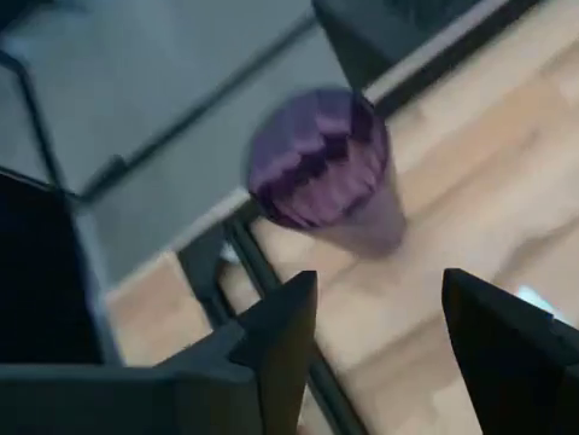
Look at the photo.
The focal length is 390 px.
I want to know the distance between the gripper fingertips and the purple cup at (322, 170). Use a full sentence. From the fingertips, the distance to the purple cup at (322, 170) comes to 122 mm.
